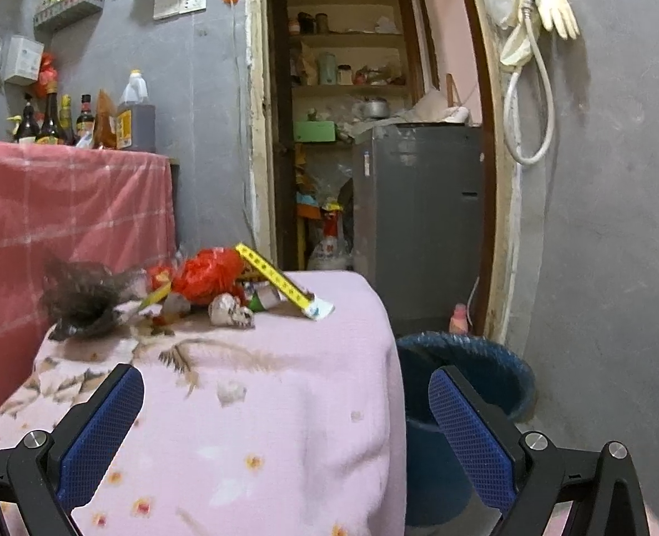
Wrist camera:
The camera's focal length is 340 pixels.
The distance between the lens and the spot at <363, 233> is 150 centimetres.
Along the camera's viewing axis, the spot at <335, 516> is 17 centimetres out.
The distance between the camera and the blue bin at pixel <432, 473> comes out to 40 centimetres.
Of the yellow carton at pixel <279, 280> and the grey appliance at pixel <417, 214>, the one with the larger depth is the grey appliance.
